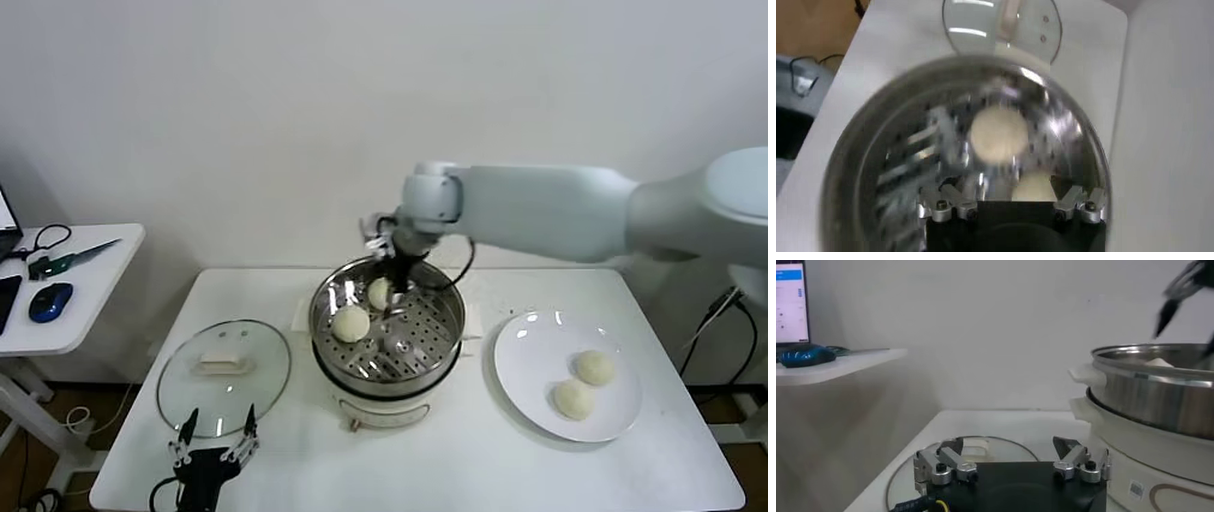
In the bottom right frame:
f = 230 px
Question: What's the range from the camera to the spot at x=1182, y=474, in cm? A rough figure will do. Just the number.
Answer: 25

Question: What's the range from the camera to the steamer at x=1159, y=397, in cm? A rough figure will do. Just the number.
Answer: 25

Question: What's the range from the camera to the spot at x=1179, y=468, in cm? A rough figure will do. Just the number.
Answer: 26

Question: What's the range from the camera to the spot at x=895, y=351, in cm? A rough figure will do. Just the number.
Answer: 59

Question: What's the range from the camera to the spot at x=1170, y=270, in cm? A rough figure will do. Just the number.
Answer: 57

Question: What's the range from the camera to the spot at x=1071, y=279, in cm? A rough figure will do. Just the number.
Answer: 60

